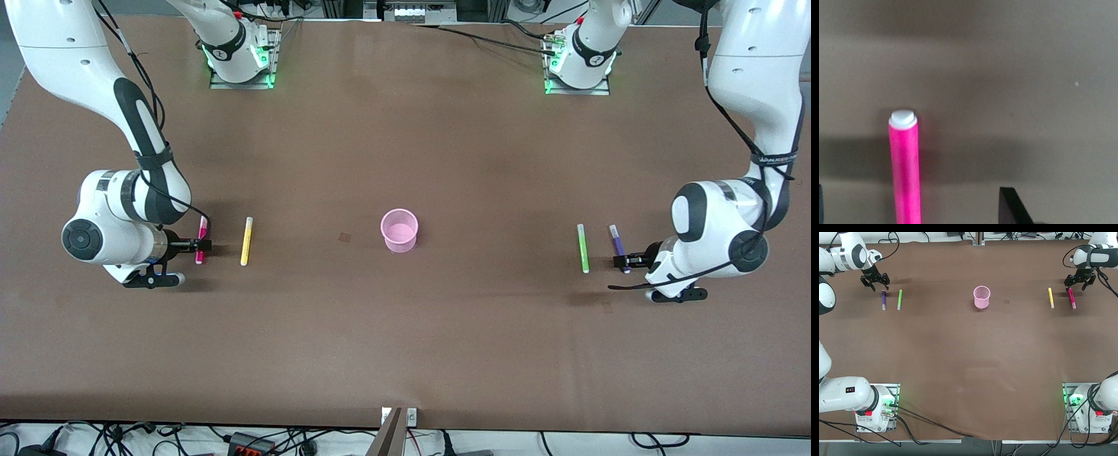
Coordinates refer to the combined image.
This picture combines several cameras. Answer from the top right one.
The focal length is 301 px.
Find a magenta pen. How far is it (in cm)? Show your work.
Position in the image: (905, 184)
Opposite edges: (893, 190), (919, 189)
Span in pixels = √((919 - 893)² + (190 - 189)²) = 26 px
Physical span ≈ 1.6 cm
Depth = focal length · physical span / span in pixels = 301 · 1.6 / 26 = 18.5 cm
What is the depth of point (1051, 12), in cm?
15.3
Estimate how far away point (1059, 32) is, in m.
0.156
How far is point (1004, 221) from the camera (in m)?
0.136
